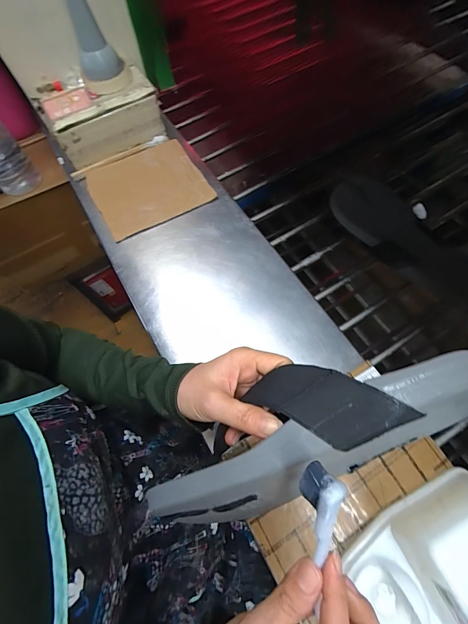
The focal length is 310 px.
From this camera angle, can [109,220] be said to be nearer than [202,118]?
Yes

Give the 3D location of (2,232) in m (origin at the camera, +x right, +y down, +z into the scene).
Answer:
(-0.543, -0.191, 0.708)

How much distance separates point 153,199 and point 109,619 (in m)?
0.522

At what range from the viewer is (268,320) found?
1.486 ft

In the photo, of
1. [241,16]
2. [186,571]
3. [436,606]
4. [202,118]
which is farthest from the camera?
[241,16]

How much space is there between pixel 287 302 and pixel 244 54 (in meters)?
0.800

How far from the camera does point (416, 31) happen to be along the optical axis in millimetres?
791

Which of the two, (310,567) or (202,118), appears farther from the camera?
(202,118)

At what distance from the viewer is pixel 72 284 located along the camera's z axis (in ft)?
3.237

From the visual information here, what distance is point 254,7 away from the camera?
85.5 centimetres

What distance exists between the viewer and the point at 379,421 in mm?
207

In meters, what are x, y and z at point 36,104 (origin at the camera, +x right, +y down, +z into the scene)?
(-0.370, -0.391, 0.551)

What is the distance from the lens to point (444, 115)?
2.122 ft

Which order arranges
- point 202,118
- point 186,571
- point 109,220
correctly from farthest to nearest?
point 202,118
point 109,220
point 186,571

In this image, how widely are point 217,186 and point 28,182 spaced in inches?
18.93

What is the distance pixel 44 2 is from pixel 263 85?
0.536 meters

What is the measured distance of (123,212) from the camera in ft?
1.772

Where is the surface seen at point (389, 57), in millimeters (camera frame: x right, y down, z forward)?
(398, -654, 750)

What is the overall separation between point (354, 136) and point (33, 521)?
811 millimetres

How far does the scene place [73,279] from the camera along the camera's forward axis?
3.210 feet

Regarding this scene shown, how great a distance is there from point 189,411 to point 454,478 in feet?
1.009

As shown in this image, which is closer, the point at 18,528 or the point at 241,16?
the point at 18,528

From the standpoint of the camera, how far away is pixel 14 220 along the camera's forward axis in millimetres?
696
